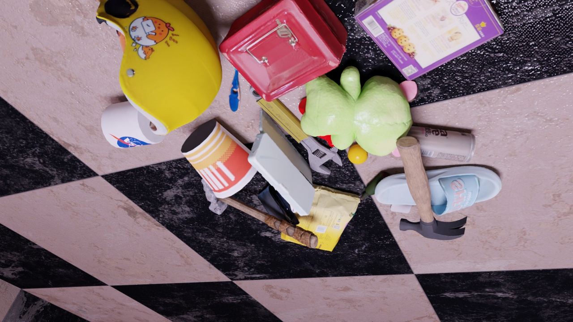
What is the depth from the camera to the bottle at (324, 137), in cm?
77.4
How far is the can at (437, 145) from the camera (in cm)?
75.0
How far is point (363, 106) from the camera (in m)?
0.627
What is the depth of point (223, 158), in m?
0.787
